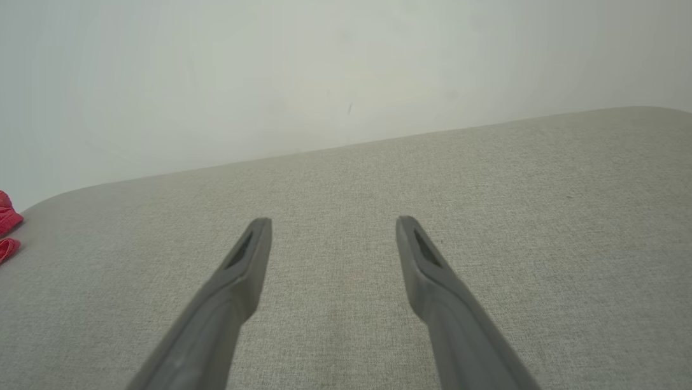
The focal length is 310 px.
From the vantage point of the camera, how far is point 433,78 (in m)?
0.513

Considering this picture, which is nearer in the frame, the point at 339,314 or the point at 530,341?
the point at 530,341

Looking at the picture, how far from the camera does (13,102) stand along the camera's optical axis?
0.606 meters

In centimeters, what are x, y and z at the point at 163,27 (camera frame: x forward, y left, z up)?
(50.4, 30.2, 27.7)

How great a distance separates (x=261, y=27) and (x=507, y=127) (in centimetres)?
39.6

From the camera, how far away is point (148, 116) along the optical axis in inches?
23.52

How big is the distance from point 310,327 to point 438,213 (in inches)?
5.43

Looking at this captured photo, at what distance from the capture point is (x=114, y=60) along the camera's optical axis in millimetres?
542

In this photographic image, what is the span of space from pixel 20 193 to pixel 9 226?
1.546ft

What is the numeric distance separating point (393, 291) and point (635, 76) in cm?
56.3

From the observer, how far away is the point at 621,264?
199 mm

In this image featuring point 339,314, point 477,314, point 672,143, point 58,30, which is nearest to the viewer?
point 477,314

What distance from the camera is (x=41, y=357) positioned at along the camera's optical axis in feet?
0.745

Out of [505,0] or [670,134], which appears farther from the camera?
[505,0]

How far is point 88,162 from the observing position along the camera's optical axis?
67.1 cm

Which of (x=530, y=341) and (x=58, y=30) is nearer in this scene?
(x=530, y=341)

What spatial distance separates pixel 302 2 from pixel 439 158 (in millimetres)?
329

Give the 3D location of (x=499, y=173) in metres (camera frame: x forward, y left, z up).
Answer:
(0.299, -0.147, 0.021)

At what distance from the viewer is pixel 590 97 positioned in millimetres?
505

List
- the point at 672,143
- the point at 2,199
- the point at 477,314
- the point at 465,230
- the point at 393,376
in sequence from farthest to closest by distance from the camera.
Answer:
the point at 2,199, the point at 672,143, the point at 465,230, the point at 393,376, the point at 477,314

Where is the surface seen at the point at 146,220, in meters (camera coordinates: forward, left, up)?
(0.348, 0.225, -0.028)

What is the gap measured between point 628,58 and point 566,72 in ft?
0.295

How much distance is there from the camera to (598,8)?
434 mm
